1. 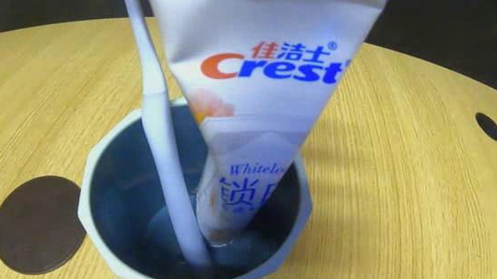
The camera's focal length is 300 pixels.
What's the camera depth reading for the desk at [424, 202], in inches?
Roughly 8.4 in.
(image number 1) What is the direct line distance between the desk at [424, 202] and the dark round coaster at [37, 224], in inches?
approx 12.5 in
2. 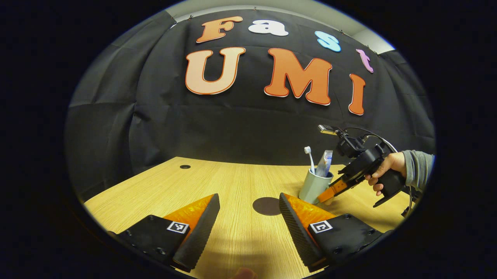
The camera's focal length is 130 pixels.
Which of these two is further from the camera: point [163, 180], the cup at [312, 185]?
Point [163, 180] sits farther back.
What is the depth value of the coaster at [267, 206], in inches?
That's 13.3 in.
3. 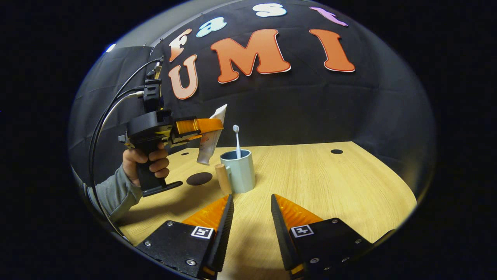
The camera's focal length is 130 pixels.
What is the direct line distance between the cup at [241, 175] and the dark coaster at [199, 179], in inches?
That's roughly 7.2 in.
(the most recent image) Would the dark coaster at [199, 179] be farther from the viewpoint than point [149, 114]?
Yes.
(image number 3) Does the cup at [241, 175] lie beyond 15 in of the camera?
No.
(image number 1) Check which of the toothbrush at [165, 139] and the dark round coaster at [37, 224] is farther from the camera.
Looks like the dark round coaster.
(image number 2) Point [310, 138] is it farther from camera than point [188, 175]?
Yes.
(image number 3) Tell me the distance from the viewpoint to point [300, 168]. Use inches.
13.7 in from the camera.
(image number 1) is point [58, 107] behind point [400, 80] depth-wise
No.
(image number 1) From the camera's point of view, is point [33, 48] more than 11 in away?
Yes.
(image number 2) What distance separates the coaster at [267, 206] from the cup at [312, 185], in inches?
roughly 6.2 in
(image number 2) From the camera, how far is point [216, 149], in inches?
Its depth is about 25.9 in.
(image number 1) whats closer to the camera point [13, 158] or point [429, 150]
Point [13, 158] is closest.
